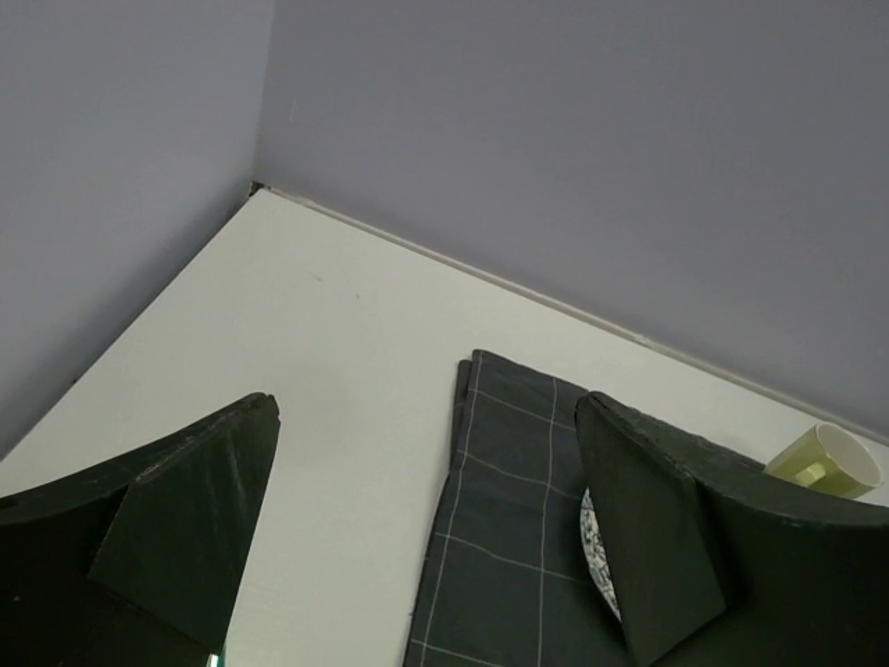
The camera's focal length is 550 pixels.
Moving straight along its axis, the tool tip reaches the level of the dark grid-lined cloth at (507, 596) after 3.8 centimetres.
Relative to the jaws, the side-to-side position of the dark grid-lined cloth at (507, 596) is 5.6 centimetres to the right.
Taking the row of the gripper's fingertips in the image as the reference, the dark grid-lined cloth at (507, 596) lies below it.
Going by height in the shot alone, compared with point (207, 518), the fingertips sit higher.
